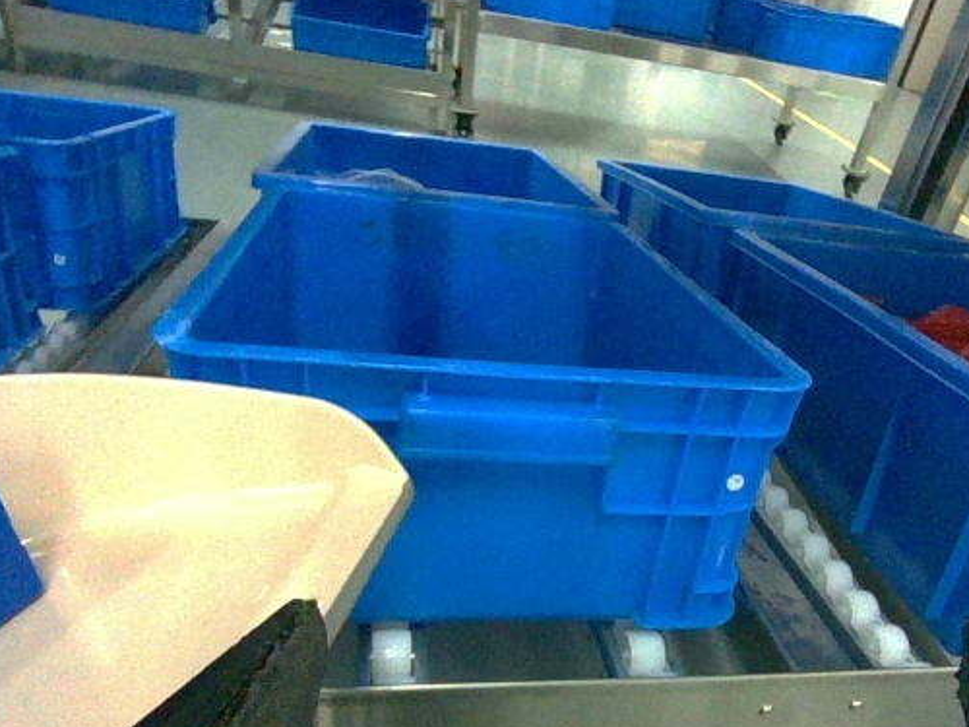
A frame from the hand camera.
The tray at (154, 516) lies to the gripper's left.
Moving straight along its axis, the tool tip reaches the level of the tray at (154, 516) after 0.152m.
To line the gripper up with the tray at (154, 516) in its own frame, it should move 0.155m left and 0.080m down.
